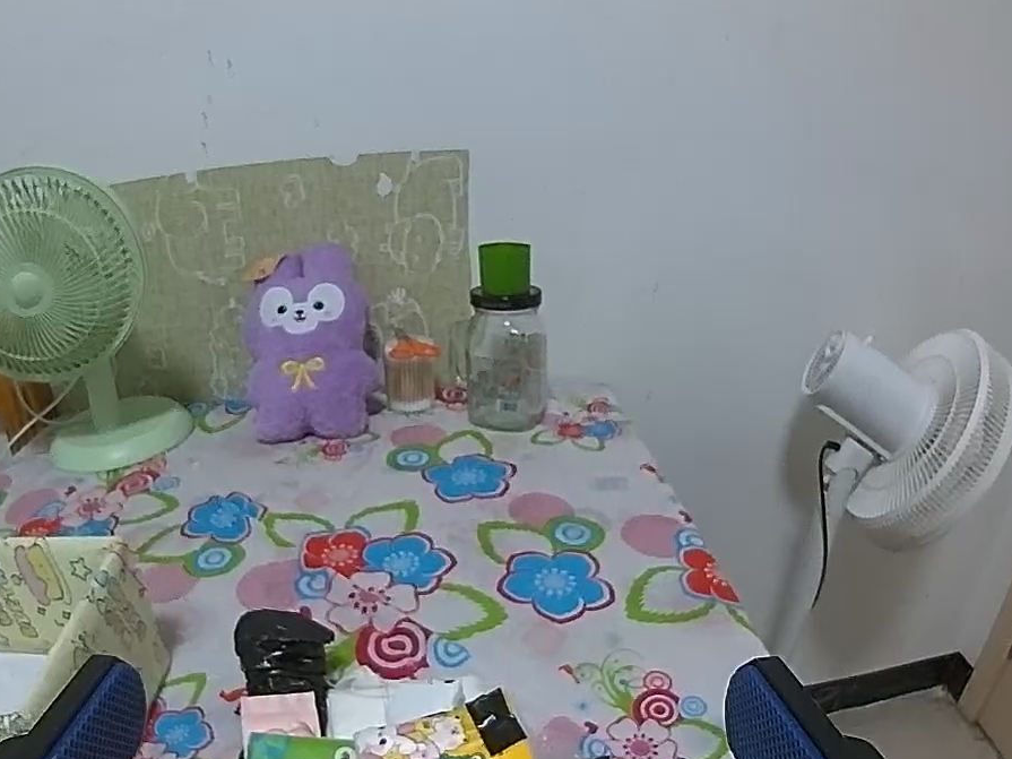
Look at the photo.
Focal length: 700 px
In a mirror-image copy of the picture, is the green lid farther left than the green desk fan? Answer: Yes.
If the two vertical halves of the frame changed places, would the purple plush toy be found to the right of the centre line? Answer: Yes.
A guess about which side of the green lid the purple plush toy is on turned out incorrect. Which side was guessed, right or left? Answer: Right.
